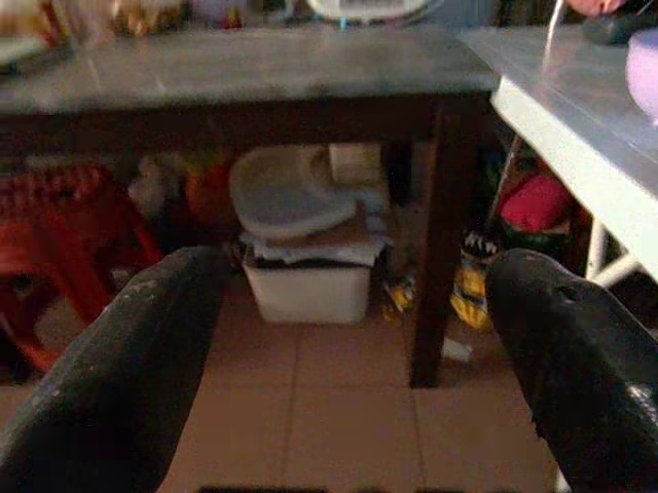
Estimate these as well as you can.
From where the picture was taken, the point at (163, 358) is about 3 inches away.
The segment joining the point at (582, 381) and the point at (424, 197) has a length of 24 inches.
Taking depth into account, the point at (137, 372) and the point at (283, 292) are 40 inches apart.
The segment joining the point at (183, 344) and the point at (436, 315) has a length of 31 inches.
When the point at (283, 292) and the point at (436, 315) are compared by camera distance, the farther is the point at (283, 292).
